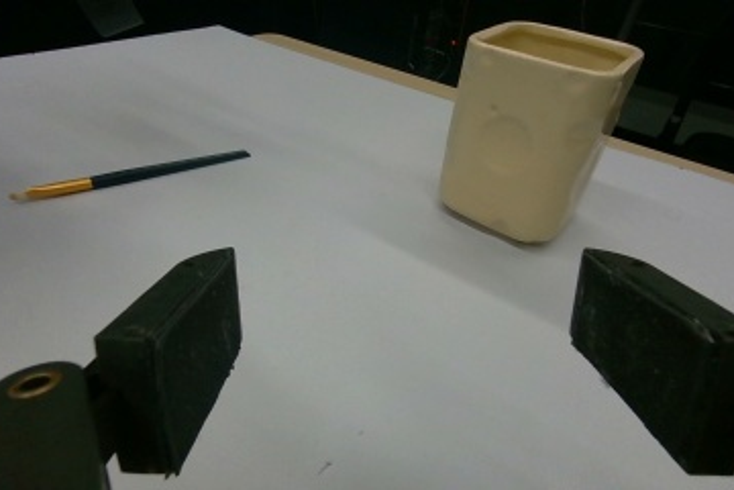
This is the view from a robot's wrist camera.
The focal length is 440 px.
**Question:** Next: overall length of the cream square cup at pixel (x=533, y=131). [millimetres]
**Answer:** 130 millimeters.

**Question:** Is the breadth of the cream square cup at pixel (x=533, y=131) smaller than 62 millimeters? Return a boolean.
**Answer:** False

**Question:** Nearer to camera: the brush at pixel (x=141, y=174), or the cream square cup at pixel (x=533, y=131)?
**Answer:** The cream square cup.

